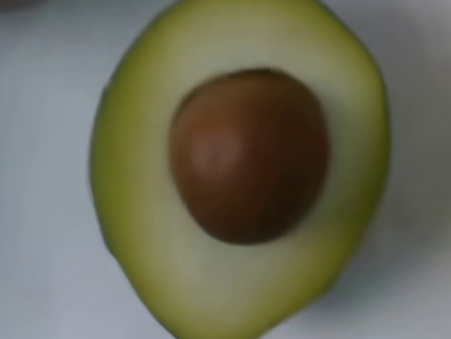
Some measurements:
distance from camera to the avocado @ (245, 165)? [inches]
6.4 in
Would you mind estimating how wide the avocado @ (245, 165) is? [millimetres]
73 mm
